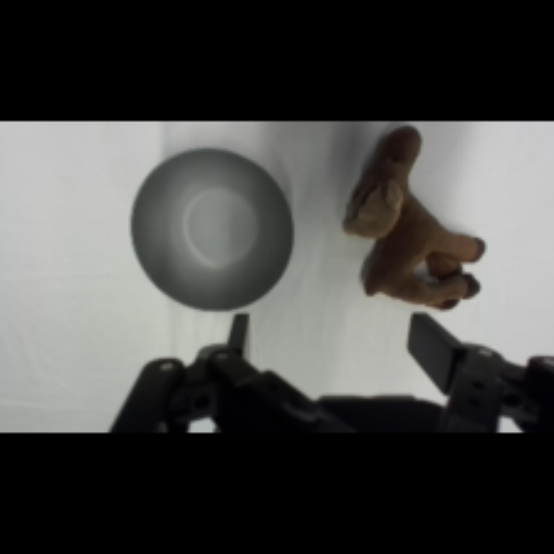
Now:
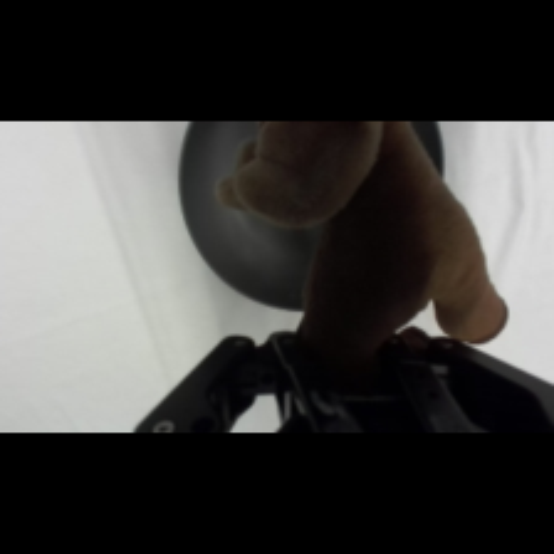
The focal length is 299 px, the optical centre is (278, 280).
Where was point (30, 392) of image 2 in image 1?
[1, 321]
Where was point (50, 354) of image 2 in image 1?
[24, 297]
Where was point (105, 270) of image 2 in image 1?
[80, 249]
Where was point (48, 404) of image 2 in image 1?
[12, 333]
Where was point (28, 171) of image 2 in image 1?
[46, 172]
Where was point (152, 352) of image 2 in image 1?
[99, 314]
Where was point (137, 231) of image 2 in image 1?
[109, 228]
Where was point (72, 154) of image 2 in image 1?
[79, 169]
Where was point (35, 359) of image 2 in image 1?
[12, 298]
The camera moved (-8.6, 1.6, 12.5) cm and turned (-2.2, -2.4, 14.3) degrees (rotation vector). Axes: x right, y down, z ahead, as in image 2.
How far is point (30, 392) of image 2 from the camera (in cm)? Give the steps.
In image 1: (1, 321)
Lens distortion: small
Without the rotation = (1, 321) rotated by (2.2, 2.4, -14.3) degrees = (42, 371)
Parallax in y = 371 - 392 = -21 px
Pixels from centre = 371 - 280 = 91 px
Depth = (focal length * move down - pixels from centre * move ahead) / parallax = (299 * 1.6 - 91 * 12.5) / (-21) = (478.4 - 1137.5) / (-21) = -659.1 / (-21) = 31.4 cm
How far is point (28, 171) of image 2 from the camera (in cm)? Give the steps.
In image 1: (46, 172)
Lens distortion: small
Without the rotation = (46, 172) rotated by (2.2, 2.4, -14.3) degrees = (43, 221)
Parallax in y = 221 - 171 = 50 px
Pixels from centre = 221 - 280 = -59 px
Depth = (focal length * move down - pixels from centre * move ahead) / parallax = (299 * 1.6 - (-59) * 12.5) / 50 = (478.4 - (-737.5)) / 50 = 1215.9 / 50 = 24.3 cm
